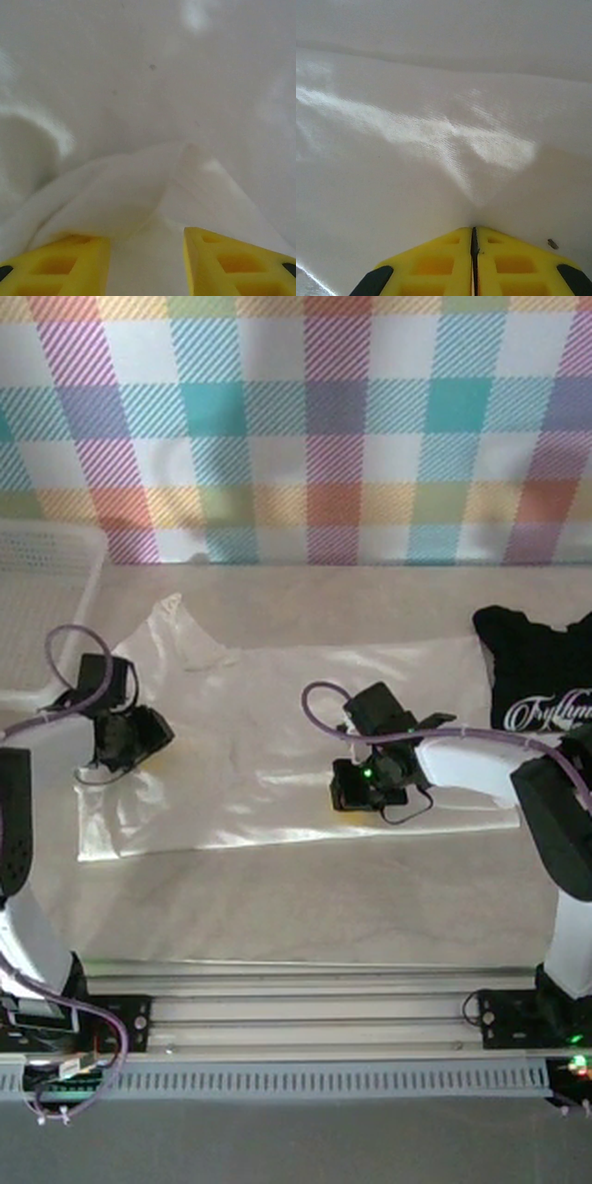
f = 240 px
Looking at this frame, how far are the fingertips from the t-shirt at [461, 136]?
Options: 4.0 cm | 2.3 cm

4.0 cm

